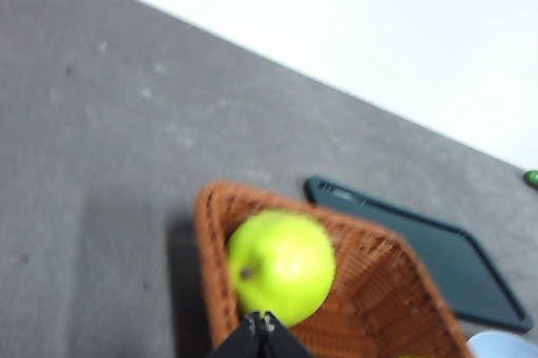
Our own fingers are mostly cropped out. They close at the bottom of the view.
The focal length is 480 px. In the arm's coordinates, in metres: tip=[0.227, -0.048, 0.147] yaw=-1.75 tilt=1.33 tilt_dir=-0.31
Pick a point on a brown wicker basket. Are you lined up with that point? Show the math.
Brown wicker basket: pixel (385, 312)
Going straight down, the gripper lands: below the picture
Offset right in the picture ≈ 0.168 m
Offset up in the picture ≈ 0.186 m
Picture right, in the arm's axes = (cos(yaw), sin(yaw)) = (cos(-1.75), sin(-1.75)) = (-0.178, -0.984)
Picture up, in the arm's axes = (-sin(yaw), cos(yaw)) = (0.984, -0.178)
Move = offset right * picture right + offset up * picture up = 0.168 * (-0.178, -0.984) + 0.186 * (0.984, -0.178) = (0.153, -0.198) m
Target = tip + move = (0.227, -0.048) + (0.153, -0.198) = (0.380, -0.246) m
Length of the move = sqrt(0.153^2 + (-0.198)^2) = 0.250 m
Lined up (within 0.02 m)? 0.250 >= 0.02, so no
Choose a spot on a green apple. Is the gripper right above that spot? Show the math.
Green apple: pixel (280, 251)
Going straight down, the gripper lands: below the picture
Offset right in the picture ≈ 0.044 m
Offset up in the picture ≈ 0.135 m
Picture right, in the arm's axes = (cos(yaw), sin(yaw)) = (cos(-1.75), sin(-1.75)) = (-0.178, -0.984)
Picture up, in the arm's axes = (-sin(yaw), cos(yaw)) = (0.984, -0.178)
Move = offset right * picture right + offset up * picture up = 0.044 * (-0.178, -0.984) + 0.135 * (0.984, -0.178) = (0.125, -0.067) m
Target = tip + move = (0.227, -0.048) + (0.125, -0.067) = (0.352, -0.115) m
Length of the move = sqrt(0.125^2 + (-0.067)^2) = 0.142 m
Lined up (within 0.02 m)? 0.142 >= 0.02, so no
